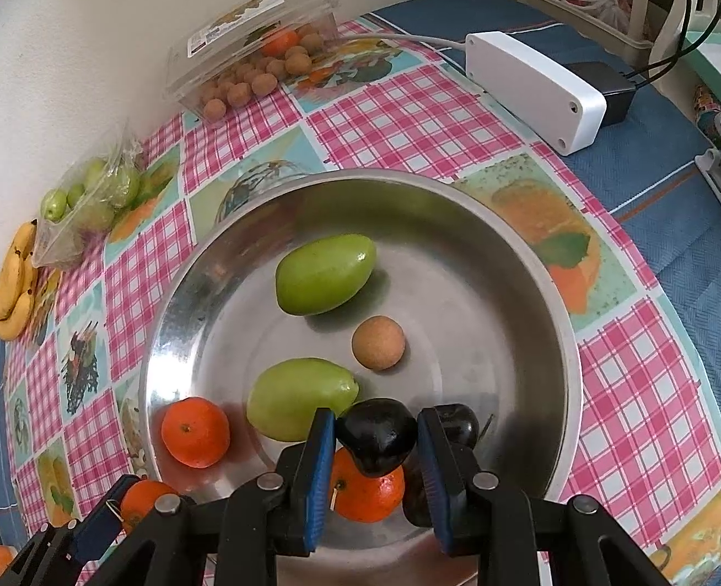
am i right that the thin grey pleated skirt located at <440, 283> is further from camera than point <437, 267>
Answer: I'd need a view that shows the thin grey pleated skirt, and this one doesn't.
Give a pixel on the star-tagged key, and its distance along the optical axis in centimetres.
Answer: I can't tell, because I don't see any star-tagged key.
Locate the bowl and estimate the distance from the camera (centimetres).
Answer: <512, 284>, 14.0 cm
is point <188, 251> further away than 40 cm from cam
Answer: No.
